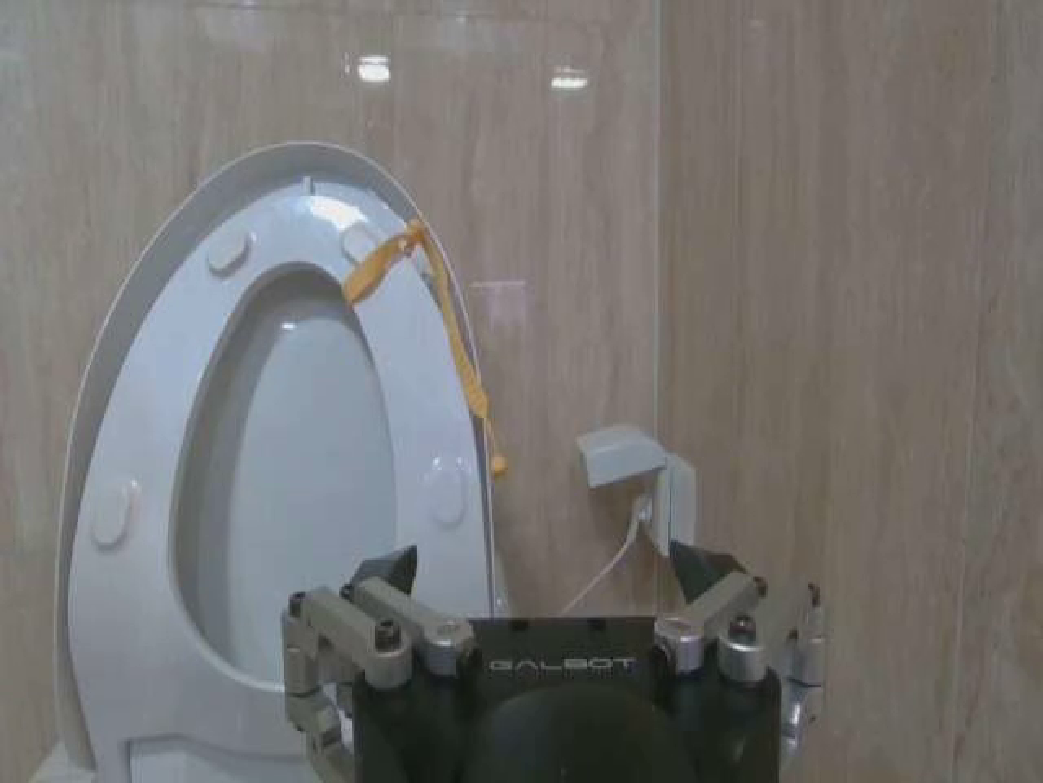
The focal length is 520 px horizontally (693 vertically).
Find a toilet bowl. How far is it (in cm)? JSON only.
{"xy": [272, 433], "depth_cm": 54.5}
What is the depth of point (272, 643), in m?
0.505
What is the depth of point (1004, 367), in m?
0.306
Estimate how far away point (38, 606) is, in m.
0.726
